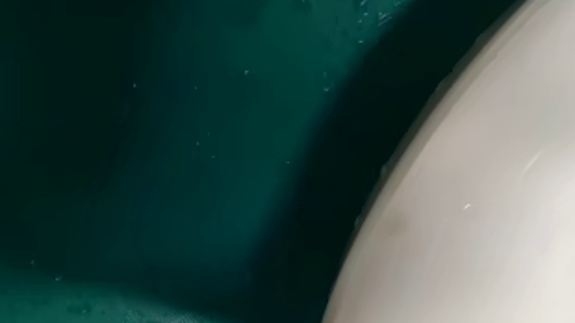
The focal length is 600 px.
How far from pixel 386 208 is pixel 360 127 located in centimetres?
1.4

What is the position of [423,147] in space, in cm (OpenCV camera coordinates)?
(2.1, -0.2, 9.3)

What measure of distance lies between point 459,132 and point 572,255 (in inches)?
1.28

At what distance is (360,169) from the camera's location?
0.095m

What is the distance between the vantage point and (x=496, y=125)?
0.307 ft

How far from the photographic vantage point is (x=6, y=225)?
3.57 inches

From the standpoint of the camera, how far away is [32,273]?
0.094 metres

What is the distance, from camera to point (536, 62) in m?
0.092

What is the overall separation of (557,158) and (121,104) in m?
0.069

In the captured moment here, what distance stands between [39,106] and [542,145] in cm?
7.6

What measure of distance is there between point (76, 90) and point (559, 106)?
0.073m

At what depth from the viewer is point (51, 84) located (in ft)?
0.279

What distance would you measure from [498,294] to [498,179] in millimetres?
21

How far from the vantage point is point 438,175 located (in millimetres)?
94

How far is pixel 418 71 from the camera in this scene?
0.298 ft

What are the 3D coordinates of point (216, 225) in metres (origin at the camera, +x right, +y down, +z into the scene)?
(-0.011, 0.010, 0.096)

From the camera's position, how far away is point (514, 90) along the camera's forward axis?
92mm

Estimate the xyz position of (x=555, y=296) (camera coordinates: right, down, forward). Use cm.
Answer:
(4.8, 2.4, 10.4)
